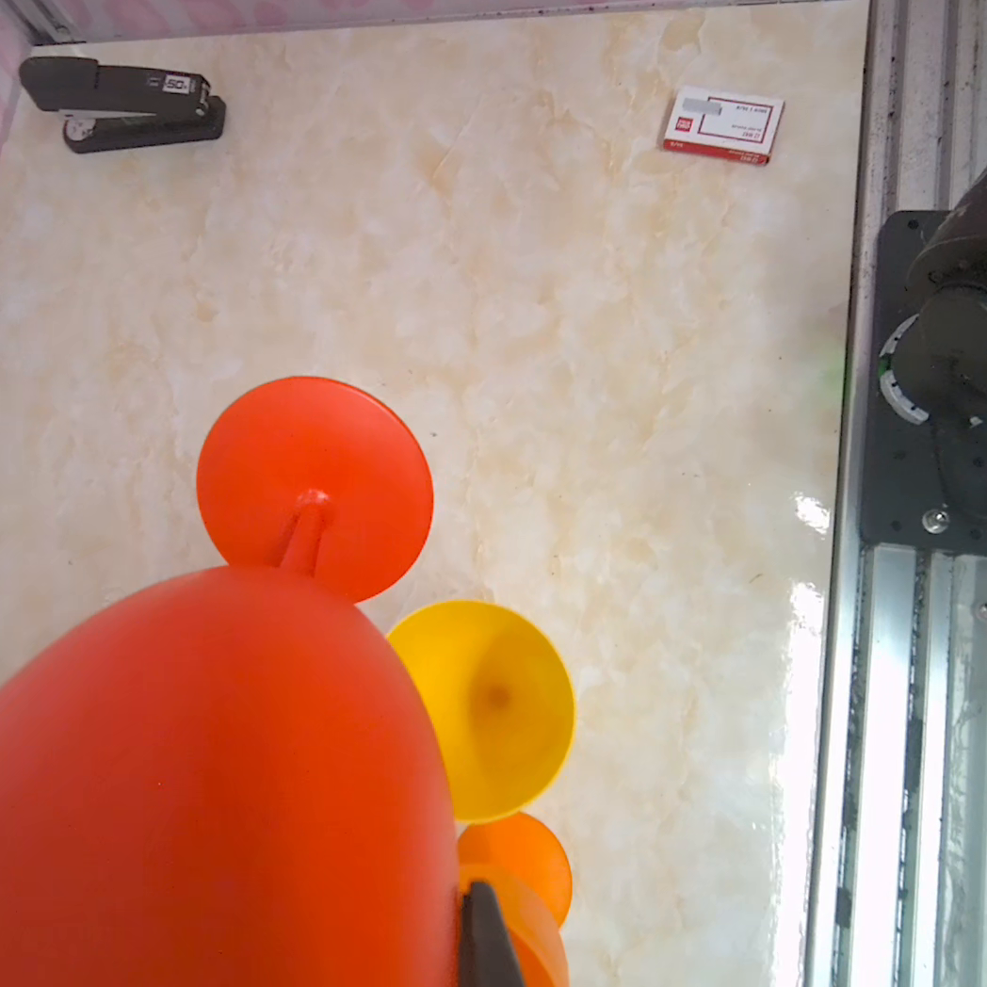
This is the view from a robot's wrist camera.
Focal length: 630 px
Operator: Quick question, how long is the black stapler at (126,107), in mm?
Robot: Around 150 mm long.
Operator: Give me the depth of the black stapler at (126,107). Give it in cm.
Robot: It's roughly 50.5 cm from the lens.
